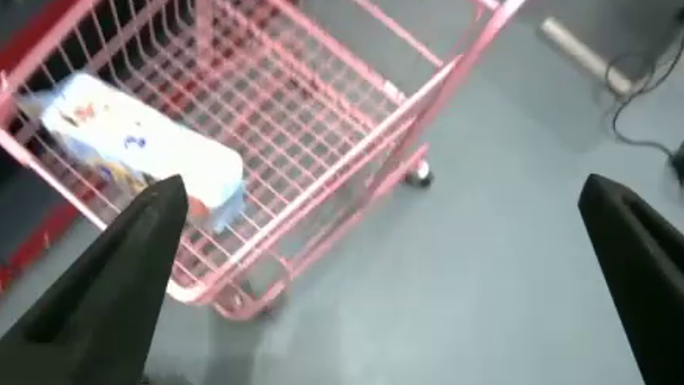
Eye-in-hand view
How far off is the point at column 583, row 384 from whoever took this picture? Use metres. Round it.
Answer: From the lens, the point at column 583, row 384 is about 1.25 m away.
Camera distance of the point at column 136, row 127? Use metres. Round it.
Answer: The distance between the lens and the point at column 136, row 127 is 0.58 m.
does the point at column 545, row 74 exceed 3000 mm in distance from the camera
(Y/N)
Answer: N
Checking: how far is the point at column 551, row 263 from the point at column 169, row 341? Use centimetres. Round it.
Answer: The distance of the point at column 551, row 263 from the point at column 169, row 341 is about 96 cm.
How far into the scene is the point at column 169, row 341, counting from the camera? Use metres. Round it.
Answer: The point at column 169, row 341 sits 1.16 m from the camera.
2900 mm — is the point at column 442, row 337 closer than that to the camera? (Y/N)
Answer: Y
